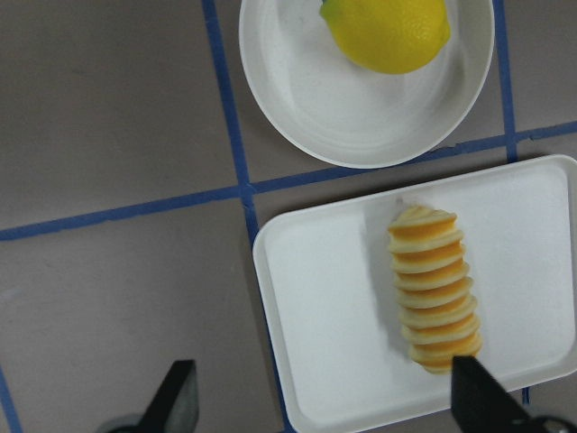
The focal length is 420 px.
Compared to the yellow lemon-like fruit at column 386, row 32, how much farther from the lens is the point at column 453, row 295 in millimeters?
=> 56 millimetres
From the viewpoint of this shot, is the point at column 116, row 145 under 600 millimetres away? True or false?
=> true
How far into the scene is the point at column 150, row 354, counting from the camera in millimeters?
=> 371 millimetres
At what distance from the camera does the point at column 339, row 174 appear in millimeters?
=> 361 millimetres
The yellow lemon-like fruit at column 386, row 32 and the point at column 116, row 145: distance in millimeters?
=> 222 millimetres
